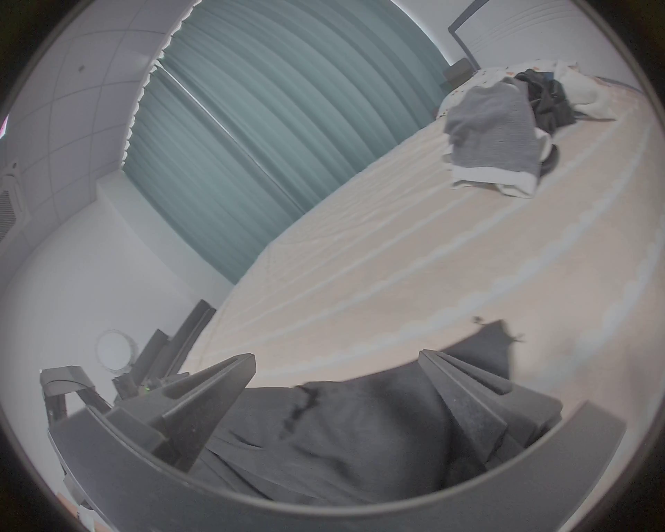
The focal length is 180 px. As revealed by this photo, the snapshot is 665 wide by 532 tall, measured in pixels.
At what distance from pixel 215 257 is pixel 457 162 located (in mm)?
2547

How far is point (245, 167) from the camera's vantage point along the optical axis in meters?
1.391

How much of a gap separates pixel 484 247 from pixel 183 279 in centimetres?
269.4

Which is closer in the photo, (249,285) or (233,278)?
(249,285)

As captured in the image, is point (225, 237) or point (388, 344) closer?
point (388, 344)

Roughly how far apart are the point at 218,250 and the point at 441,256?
7.932ft

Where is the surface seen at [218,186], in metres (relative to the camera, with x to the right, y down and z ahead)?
(-1.141, -0.796, 1.513)

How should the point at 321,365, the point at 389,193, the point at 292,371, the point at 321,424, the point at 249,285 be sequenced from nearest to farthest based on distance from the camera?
the point at 321,424, the point at 321,365, the point at 292,371, the point at 389,193, the point at 249,285

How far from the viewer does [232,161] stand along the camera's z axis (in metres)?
1.360

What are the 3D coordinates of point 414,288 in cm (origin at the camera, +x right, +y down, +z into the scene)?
(8.7, 2.4, 17.9)

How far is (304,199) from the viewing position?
1.521 meters

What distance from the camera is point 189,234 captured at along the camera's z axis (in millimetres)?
1899

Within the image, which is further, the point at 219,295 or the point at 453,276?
the point at 219,295

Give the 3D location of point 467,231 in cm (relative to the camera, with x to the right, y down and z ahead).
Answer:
(15.4, -3.9, 17.4)

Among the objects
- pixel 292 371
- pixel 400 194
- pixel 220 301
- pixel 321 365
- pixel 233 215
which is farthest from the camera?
pixel 220 301

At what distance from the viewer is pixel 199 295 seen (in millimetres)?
1990

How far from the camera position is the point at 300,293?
360 millimetres

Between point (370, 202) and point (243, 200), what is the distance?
1.558 metres

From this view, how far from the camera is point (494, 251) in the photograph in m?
0.133

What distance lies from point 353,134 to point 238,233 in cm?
150.9

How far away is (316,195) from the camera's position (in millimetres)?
1489

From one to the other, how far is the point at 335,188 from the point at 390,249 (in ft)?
4.355

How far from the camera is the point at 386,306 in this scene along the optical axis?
0.618ft
